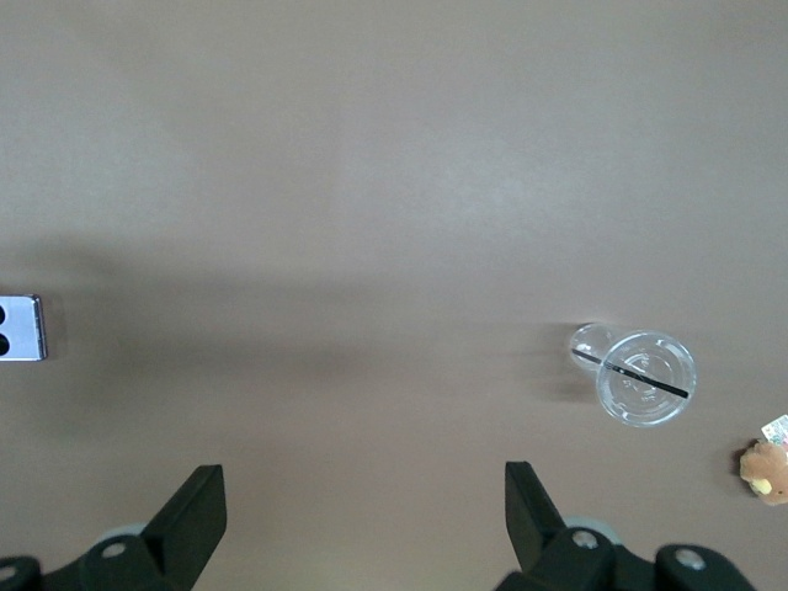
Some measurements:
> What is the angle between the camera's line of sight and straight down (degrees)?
8
